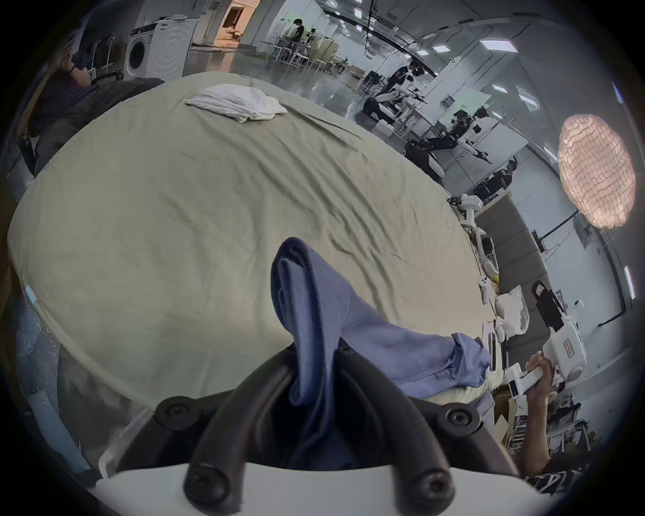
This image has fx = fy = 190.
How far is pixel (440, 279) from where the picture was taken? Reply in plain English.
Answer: Around 0.472 meters.
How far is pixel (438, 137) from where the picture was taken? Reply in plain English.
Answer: Around 1.991 meters.
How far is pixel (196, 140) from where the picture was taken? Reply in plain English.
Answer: Around 0.289 meters.
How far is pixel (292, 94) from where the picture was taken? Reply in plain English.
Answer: Around 0.657 meters.
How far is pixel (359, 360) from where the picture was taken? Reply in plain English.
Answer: Around 0.078 meters.
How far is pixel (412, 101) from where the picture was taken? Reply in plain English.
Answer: Around 2.585 meters.
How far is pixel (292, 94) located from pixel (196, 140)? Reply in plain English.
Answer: About 0.643 meters, straight-line.
